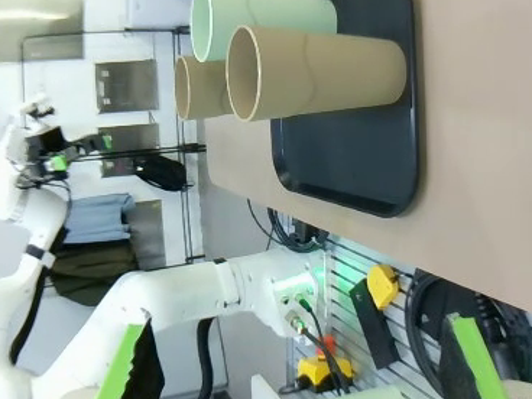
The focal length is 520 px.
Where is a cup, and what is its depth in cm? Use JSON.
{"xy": [220, 9], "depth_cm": 52.2}
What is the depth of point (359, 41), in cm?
47.7
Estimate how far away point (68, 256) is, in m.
3.86
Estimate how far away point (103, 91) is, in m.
4.07
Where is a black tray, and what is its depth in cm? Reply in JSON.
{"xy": [352, 158], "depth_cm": 60.5}
